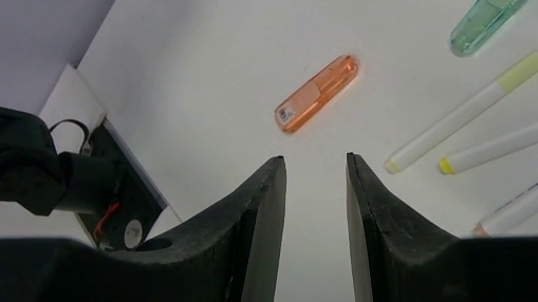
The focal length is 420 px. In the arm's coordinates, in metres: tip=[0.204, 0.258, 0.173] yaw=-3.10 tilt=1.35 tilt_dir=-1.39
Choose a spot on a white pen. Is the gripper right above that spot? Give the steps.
White pen: at (512, 78)
Going straight down, the gripper lands at: (453, 223)
Offset right in the image ≈ 0.053 m
Offset up in the image ≈ 0.081 m
Image right, in the arm's axes = (cos(yaw), sin(yaw)) = (cos(-3.10), sin(-3.10)) = (-0.999, -0.042)
Image up, in the arm's axes = (-sin(yaw), cos(yaw)) = (0.042, -0.999)
Move = offset right × image right + offset up × image up = 0.053 × (-0.999, -0.042) + 0.081 × (0.042, -0.999) = (-0.050, -0.083) m
Target = tip + move = (0.204, 0.258) + (-0.050, -0.083) = (0.154, 0.175) m
Distance to move = √((-0.050)² + (-0.083)²) = 0.097 m
Lined up (within 0.02 m)? 0.097 ≥ 0.02, so no
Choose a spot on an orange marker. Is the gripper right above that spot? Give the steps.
Orange marker: at (304, 102)
Going straight down, the gripper lands at: (453, 223)
Offset right in the image ≈ -0.104 m
Offset up in the image ≈ 0.105 m
Image right, in the arm's axes = (cos(yaw), sin(yaw)) = (cos(-3.10), sin(-3.10)) = (-0.999, -0.042)
Image up, in the arm's axes = (-sin(yaw), cos(yaw)) = (0.042, -0.999)
Move = offset right × image right + offset up × image up = -0.104 × (-0.999, -0.042) + 0.105 × (0.042, -0.999) = (0.108, -0.101) m
Target = tip + move = (0.204, 0.258) + (0.108, -0.101) = (0.312, 0.157) m
Distance to move = √(0.108² + (-0.101)²) = 0.148 m
Lined up (within 0.02 m)? 0.148 ≥ 0.02, so no
